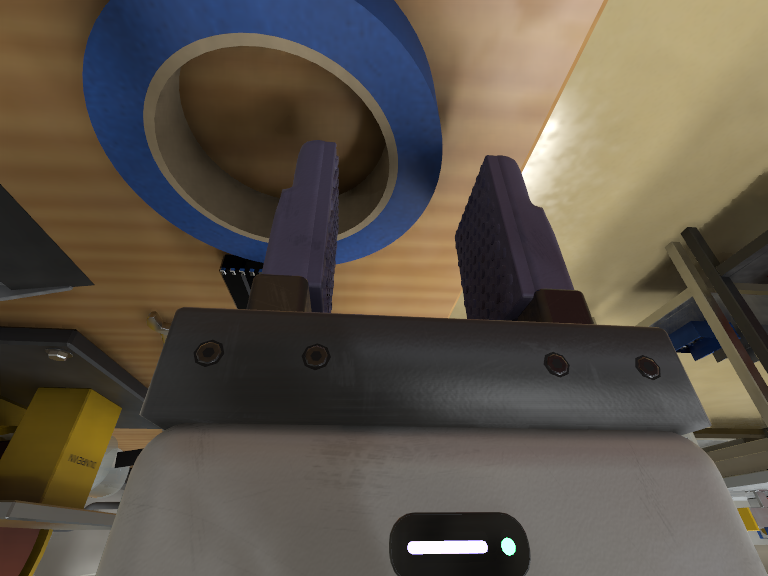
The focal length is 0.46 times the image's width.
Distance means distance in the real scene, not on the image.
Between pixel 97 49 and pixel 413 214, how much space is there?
0.345ft

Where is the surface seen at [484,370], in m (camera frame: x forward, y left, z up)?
(0.065, -0.018, -0.015)

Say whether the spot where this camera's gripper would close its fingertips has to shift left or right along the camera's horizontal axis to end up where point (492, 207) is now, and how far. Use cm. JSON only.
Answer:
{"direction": "right", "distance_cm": 2.4}

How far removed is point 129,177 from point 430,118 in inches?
4.17

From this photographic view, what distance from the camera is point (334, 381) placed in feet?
0.20

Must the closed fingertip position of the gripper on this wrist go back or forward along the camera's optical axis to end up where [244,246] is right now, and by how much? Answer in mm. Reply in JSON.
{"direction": "forward", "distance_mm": 34}

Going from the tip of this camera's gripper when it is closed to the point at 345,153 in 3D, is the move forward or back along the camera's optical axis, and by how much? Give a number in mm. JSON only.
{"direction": "forward", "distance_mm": 25}

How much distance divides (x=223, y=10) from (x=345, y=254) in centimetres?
9.5

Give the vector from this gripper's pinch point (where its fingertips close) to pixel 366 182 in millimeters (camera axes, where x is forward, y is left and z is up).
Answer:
(33, 14, 14)

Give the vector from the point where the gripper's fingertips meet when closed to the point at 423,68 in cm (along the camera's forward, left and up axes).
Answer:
(-1.9, -0.5, 3.2)

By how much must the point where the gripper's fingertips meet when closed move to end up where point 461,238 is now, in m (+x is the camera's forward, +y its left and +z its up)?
(0.007, -0.021, -0.014)

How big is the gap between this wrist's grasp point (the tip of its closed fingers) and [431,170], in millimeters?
14

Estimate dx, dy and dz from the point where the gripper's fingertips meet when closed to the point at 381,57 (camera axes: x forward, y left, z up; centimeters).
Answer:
(-2.8, 0.7, 3.0)

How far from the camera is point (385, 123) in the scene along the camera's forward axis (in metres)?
0.12

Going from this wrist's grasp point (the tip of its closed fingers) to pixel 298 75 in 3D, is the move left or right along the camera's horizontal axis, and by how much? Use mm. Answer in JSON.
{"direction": "left", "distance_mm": 36}

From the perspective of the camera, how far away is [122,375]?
0.33 m

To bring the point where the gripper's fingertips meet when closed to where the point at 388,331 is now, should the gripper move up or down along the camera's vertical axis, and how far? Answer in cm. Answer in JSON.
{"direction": "down", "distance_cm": 4.0}

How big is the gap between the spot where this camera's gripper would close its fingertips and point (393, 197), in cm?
1.3

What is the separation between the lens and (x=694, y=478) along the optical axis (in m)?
0.06

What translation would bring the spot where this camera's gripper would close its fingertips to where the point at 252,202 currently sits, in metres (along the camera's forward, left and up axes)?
(0.036, 0.064, 0.006)
